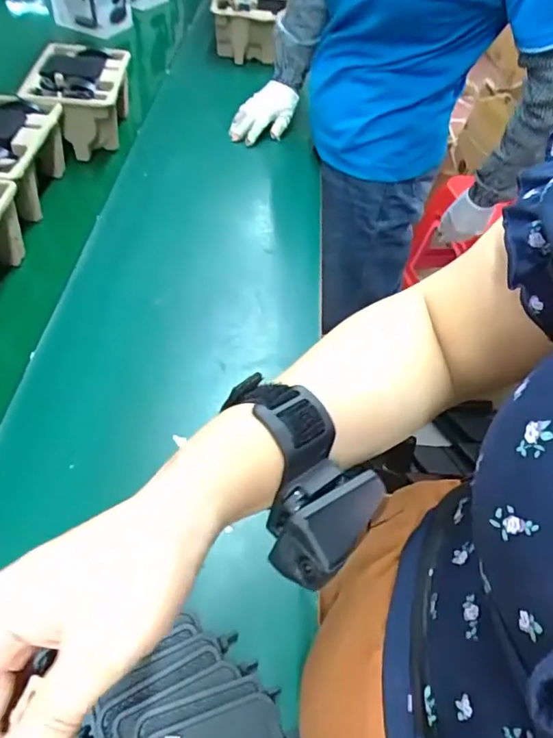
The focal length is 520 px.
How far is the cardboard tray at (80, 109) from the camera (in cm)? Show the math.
Opposite edges: (77, 44), (77, 161)
Actual span ≈ 22.2 cm
Span in the image = 161 - 44 = 117 px
Depth = focal length * actual span / span in the image = 520 * 22.2 / 117 = 98.7 cm
